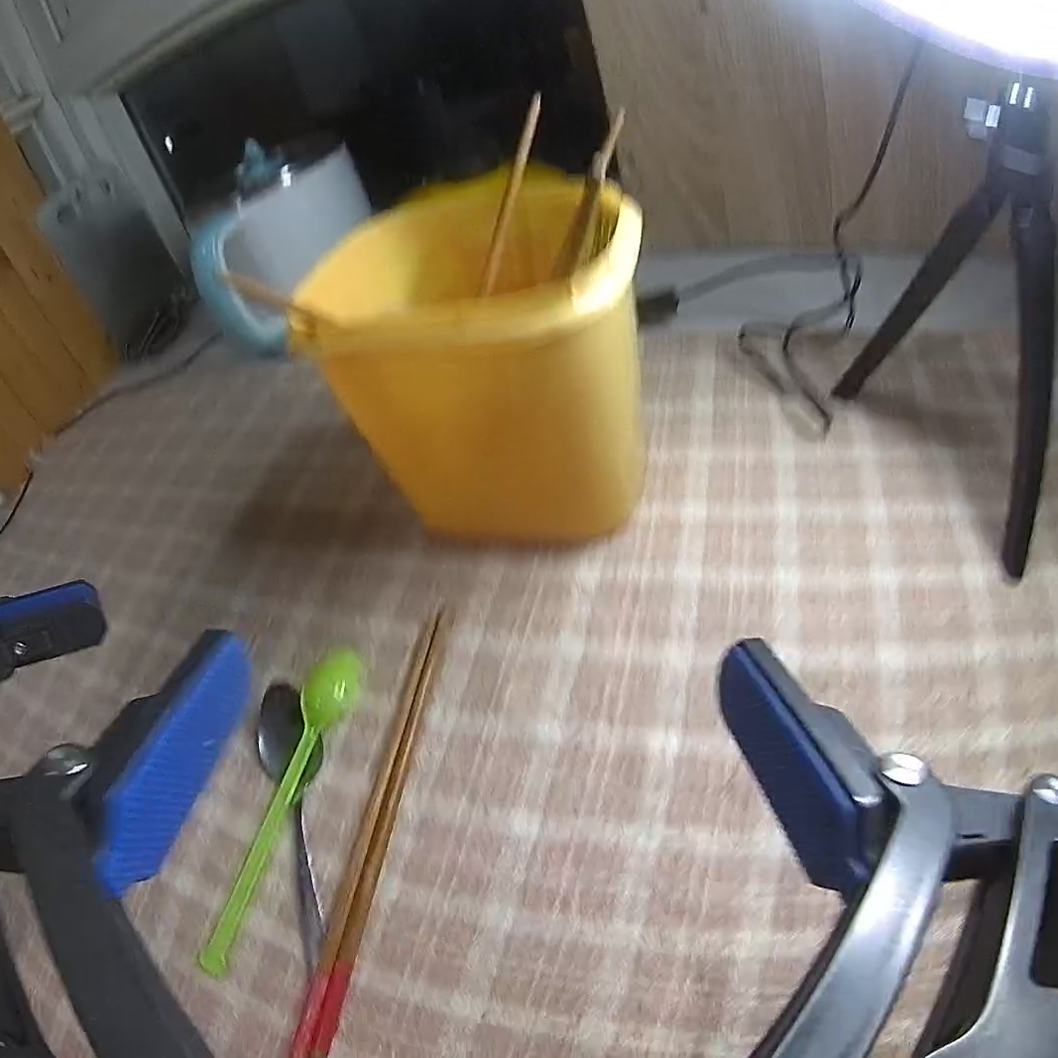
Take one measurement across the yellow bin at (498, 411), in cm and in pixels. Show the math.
Real size ≈ 12.9 cm
Edges: (313, 359), (637, 354)
Apparent size = √((637 − 313)² + (359 − 354)²) = 324 px
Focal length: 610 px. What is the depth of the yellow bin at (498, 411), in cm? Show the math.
Depth = focal length × real size / apparent size = 610 × 12.9 / 324 = 24.3 cm
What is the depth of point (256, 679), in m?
0.292
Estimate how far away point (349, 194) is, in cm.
51.0
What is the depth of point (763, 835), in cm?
17.5
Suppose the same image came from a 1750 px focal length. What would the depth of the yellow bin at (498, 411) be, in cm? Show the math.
Depth = focal length × real size / apparent size = 1750 × 12.9 / 324 = 69.7 cm
